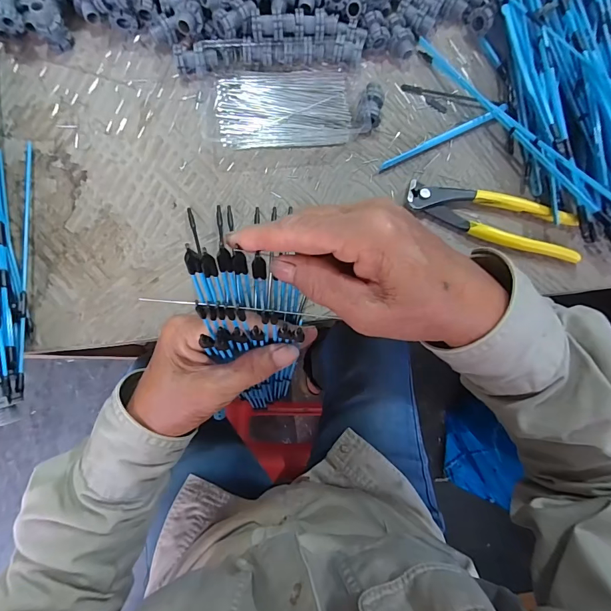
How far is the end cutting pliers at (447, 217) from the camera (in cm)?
34.8
